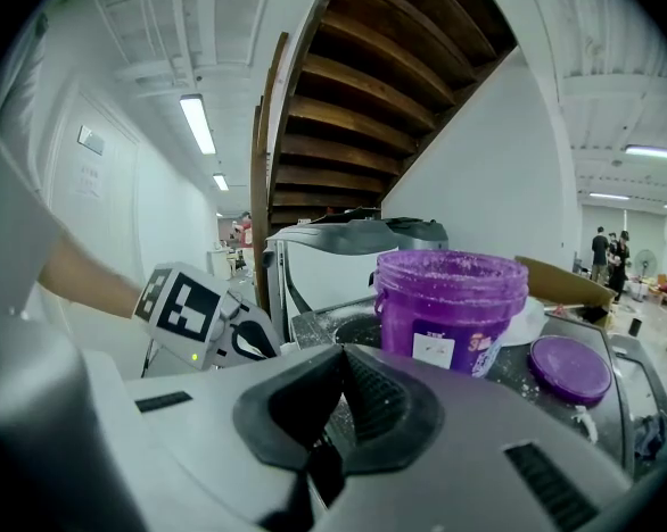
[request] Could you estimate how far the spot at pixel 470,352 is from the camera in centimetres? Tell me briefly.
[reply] Somewhere near 11.3 centimeters.
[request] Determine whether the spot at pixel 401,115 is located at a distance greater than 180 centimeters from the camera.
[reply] Nope
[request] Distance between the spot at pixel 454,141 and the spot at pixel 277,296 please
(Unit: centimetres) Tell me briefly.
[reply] Somewhere around 172.1 centimeters.
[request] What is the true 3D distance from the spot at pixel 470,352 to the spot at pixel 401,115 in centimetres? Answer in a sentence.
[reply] It comes to 152.6 centimeters.
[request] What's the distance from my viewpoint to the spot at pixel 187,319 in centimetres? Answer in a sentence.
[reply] The spot at pixel 187,319 sits about 12.5 centimeters away.
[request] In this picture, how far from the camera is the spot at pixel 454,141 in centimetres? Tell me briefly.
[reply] 100.8 centimeters or so.
